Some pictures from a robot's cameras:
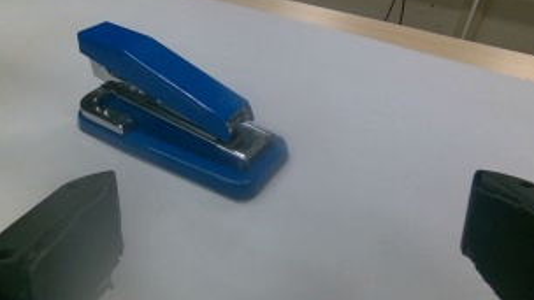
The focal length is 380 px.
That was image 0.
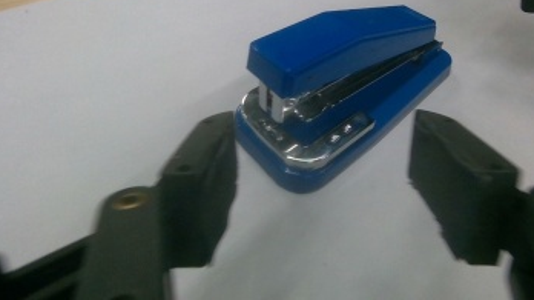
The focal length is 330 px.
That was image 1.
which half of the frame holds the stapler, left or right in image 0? Left
